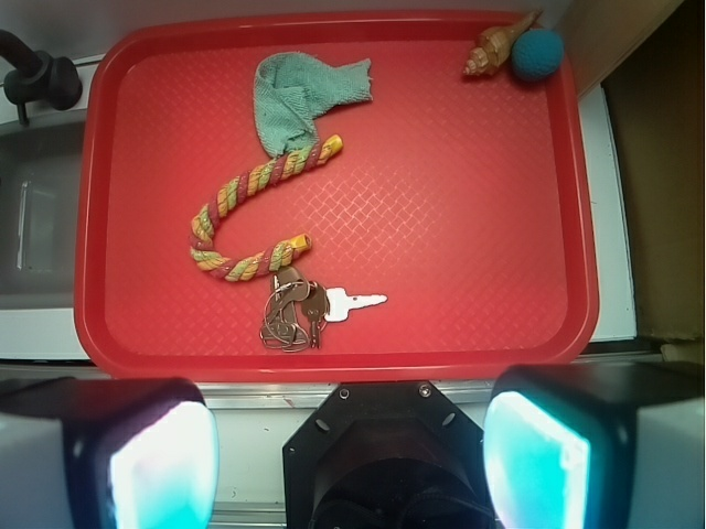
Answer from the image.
1. If this photo were rotated 180 degrees, would the seashell end up left of centre?
Yes.
2. Sharing only one half of the picture, right or left, which half would mostly leave out the blue ball?
Left.
